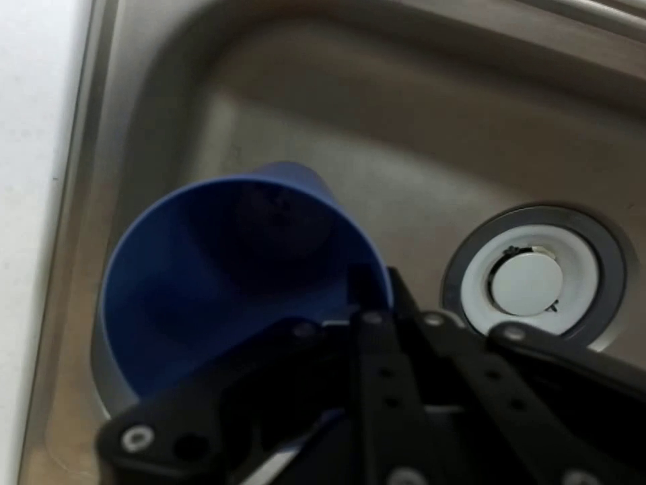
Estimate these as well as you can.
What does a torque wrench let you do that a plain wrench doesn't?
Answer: It lets you tighten a fastener to a specific torque.
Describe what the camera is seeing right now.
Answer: A black gripper is at a blue cup lying in a metal sink, with a round white-and-grey drain fitting to the right.
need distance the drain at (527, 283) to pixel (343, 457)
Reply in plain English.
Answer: 52.5 cm or so.
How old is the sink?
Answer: Can't tell the sink's age from a photo.
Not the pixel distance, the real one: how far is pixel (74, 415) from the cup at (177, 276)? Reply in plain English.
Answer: It comes to 23.7 cm.
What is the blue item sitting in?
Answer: the metal sink
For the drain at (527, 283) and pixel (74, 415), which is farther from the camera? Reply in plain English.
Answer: The drain at (527, 283) sits farther back.
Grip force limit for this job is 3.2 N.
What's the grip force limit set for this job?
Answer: It's set to 3.2 N.
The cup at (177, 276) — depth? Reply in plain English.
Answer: The depth is 19.3 cm.
